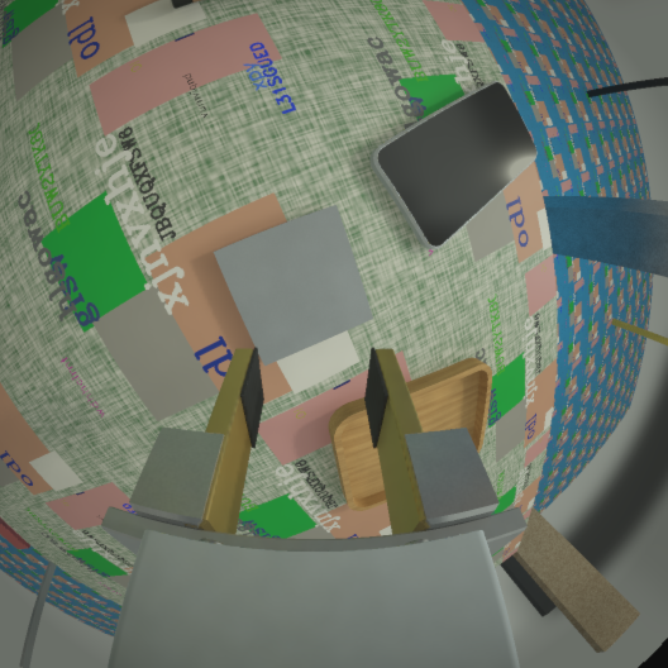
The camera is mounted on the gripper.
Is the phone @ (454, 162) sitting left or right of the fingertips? Right
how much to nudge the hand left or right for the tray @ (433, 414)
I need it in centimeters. 9 centimeters to the right
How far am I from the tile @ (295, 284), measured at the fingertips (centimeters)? 7 centimeters
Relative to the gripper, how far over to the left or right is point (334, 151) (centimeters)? 1 centimeter to the right
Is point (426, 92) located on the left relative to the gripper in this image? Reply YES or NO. NO
